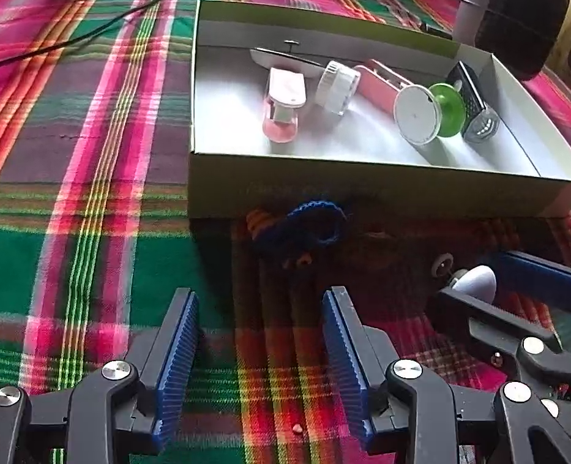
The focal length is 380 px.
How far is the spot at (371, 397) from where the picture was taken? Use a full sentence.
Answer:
Seen from the camera, the spot at (371, 397) lies at a depth of 3.0 inches.
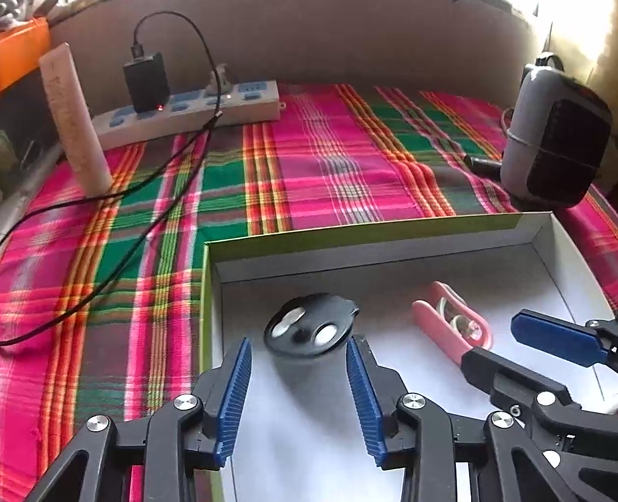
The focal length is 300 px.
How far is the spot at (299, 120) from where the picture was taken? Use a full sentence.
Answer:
Seen from the camera, the spot at (299, 120) lies at a depth of 12.3 inches.
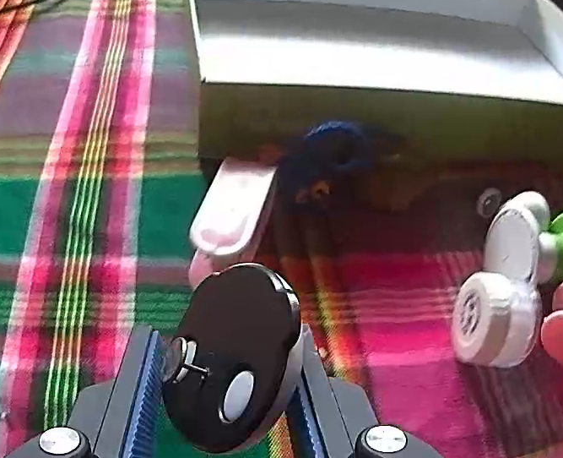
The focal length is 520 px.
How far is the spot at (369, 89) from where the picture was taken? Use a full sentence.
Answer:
Seen from the camera, the spot at (369, 89) lies at a depth of 7.1 inches.
